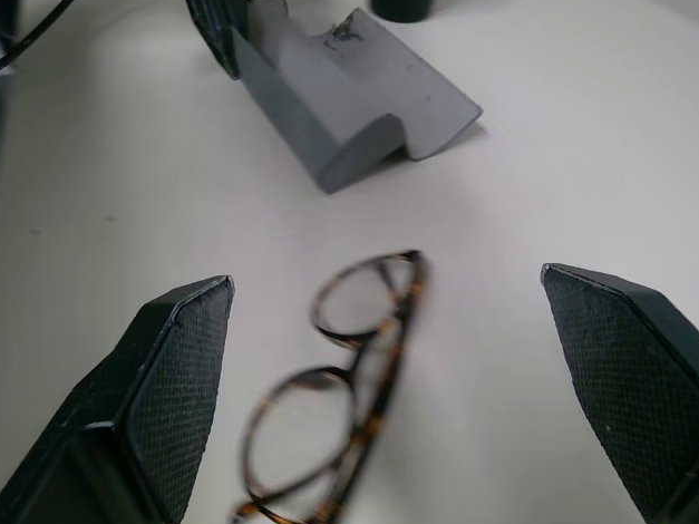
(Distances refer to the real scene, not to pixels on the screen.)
- measured distance point [216, 27] to point [308, 471]: 9.9 inches
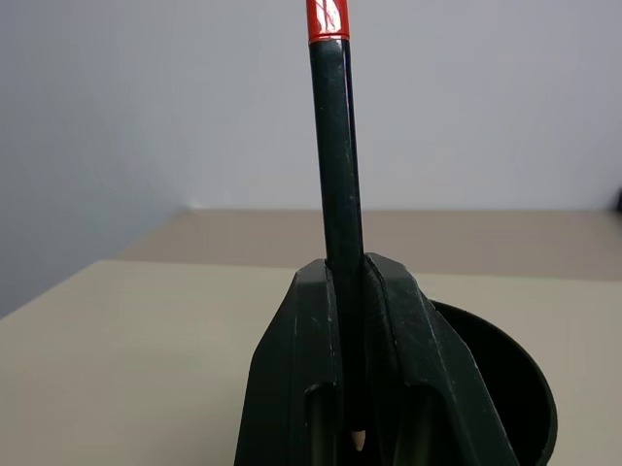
- measured distance the marker at pixel [334, 165] to point [298, 322]: 1.6 inches
